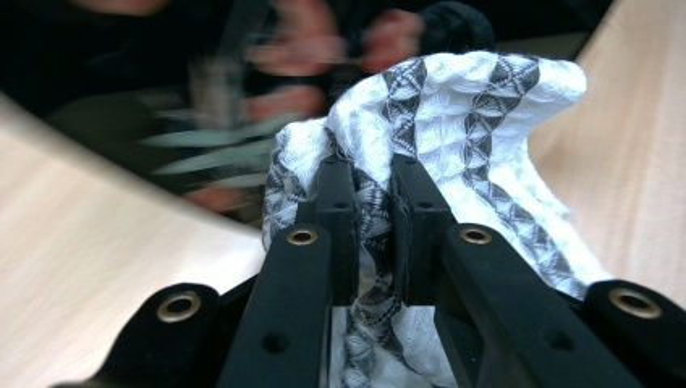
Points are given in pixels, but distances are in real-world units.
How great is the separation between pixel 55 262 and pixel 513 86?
204 millimetres

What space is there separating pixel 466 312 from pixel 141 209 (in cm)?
16.3

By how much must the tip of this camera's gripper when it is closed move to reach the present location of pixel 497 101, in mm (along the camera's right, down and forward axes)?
(43, -24, 0)

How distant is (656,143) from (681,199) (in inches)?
1.29

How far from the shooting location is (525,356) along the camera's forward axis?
4.6 centimetres

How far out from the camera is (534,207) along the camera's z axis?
0.390ft

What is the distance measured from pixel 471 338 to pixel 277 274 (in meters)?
0.039

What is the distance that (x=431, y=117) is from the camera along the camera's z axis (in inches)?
4.33

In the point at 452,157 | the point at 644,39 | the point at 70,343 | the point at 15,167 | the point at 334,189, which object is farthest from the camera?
the point at 644,39

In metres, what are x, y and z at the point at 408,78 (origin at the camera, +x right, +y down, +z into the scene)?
(0.019, -0.034, 0.103)

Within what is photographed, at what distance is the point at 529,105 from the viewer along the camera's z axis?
0.108 meters

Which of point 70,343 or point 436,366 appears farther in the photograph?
point 70,343

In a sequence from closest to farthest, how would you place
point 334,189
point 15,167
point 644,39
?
point 334,189 < point 15,167 < point 644,39

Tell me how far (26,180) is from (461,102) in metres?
0.221

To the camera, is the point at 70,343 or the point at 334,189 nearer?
the point at 334,189

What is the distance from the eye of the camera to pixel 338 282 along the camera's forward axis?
81 mm

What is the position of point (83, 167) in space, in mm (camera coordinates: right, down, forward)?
(-140, -15, 188)

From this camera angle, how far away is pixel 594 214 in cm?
15.9

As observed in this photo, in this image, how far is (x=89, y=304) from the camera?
0.497 ft

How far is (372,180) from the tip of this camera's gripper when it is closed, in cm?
0.9

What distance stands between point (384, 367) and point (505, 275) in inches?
2.10

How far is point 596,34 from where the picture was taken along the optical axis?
21.7cm

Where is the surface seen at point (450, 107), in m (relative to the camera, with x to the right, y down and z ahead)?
(0.034, -0.027, 0.109)

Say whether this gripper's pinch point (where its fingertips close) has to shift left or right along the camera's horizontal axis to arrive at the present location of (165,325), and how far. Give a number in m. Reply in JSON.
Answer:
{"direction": "left", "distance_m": 0.033}

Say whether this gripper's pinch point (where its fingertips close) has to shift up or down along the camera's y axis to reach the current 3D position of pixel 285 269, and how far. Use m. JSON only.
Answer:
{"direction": "down", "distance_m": 0.018}

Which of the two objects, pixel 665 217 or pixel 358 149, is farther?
pixel 665 217

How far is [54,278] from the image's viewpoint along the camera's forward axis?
15.8 centimetres
